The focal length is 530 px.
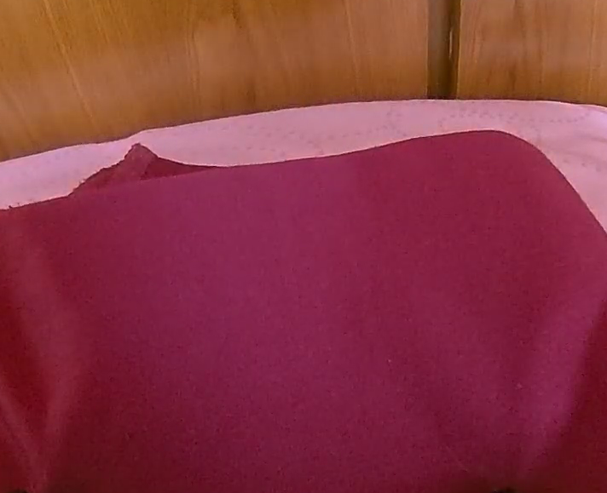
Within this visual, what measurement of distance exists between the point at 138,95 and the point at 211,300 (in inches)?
10.87

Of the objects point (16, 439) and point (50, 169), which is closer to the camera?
point (16, 439)

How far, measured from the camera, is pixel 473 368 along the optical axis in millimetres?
124

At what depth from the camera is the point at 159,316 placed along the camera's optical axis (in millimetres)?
138

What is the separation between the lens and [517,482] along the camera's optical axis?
10.6cm

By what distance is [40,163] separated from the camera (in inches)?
13.53

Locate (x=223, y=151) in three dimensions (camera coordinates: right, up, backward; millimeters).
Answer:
(-47, 58, -317)

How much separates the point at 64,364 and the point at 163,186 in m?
0.070

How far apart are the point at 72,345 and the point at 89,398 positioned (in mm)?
19

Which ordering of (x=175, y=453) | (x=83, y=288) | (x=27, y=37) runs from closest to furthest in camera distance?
1. (x=175, y=453)
2. (x=83, y=288)
3. (x=27, y=37)

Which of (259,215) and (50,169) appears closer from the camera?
(259,215)

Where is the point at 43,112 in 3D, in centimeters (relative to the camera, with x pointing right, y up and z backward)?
(-19.2, 11.0, -36.0)

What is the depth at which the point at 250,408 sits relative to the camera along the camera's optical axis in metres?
0.121

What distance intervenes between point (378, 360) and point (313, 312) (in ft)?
0.070

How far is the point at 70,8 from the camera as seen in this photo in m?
0.315

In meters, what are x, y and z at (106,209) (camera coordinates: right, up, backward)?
(-0.065, 0.014, -0.168)

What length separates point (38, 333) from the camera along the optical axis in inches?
5.43

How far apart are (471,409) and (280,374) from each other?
0.048m

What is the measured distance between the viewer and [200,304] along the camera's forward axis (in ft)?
0.459

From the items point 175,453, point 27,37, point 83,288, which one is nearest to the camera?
point 175,453

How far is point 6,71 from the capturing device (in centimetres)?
33.2

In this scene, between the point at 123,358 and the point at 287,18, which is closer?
the point at 123,358

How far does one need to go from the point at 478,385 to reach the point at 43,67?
35.7 centimetres
